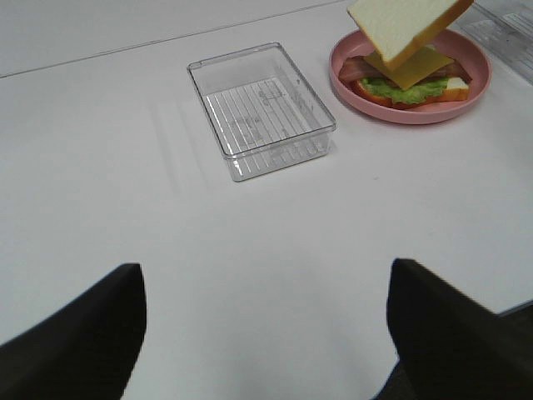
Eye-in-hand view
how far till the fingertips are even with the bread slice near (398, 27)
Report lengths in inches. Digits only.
15.9
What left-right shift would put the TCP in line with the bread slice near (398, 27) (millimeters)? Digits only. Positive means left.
-159
